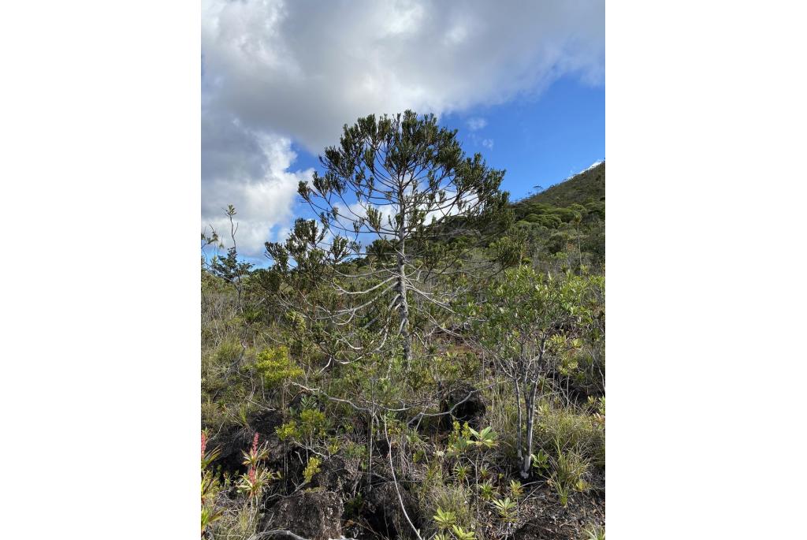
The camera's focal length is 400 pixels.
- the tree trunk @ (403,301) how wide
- 0.09 meters.
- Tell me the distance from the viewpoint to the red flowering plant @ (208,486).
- 2.57 meters.
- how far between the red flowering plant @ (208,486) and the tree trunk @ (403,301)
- 2.50 meters.
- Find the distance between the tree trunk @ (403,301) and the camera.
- 4.49 meters.
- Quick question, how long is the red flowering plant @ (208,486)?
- 0.63 meters.
